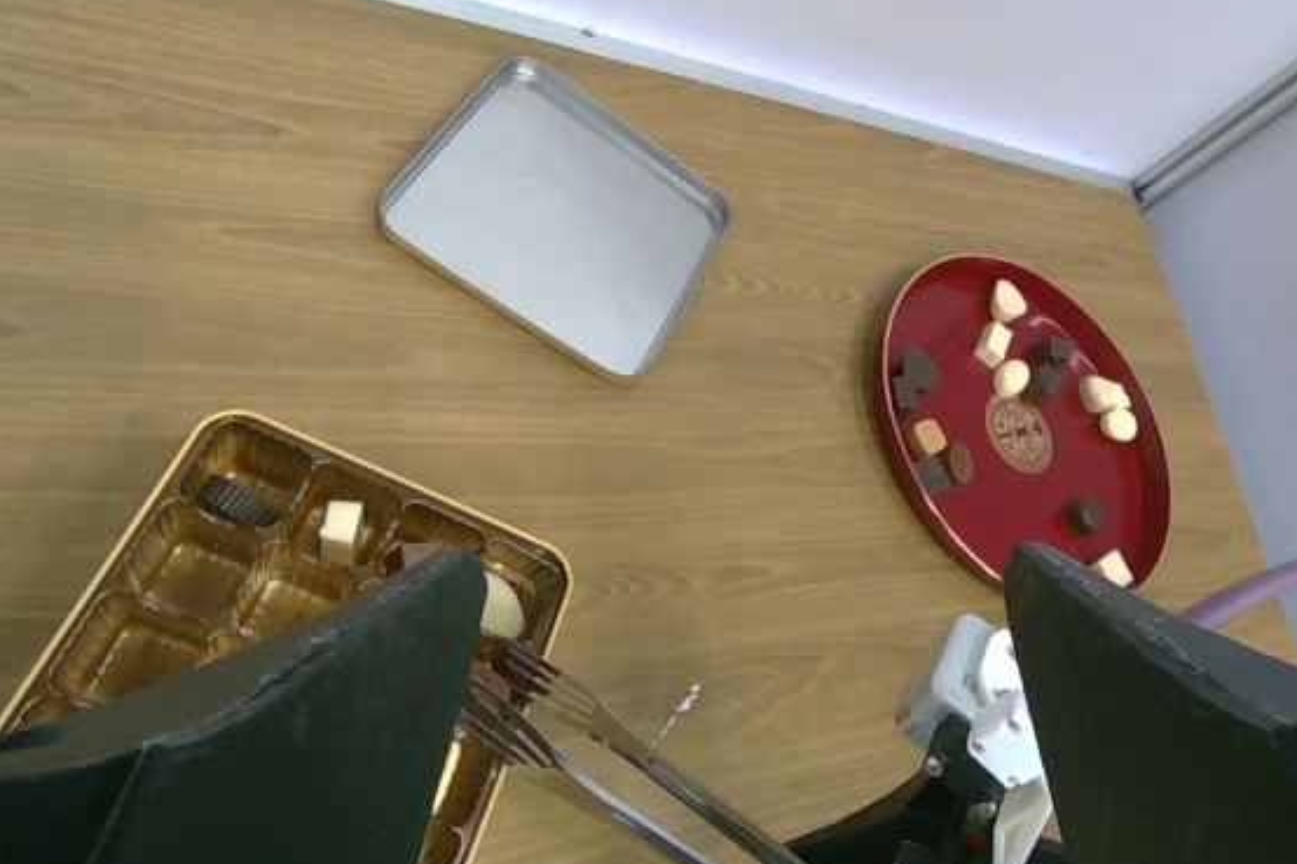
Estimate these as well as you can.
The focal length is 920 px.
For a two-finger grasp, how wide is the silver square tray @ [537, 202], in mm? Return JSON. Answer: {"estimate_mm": 189}
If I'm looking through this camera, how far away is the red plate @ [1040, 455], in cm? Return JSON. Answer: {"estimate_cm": 73.6}
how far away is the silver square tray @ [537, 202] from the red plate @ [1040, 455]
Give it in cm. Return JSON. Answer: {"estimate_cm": 43.1}
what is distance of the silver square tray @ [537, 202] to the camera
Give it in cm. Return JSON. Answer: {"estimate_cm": 59.2}
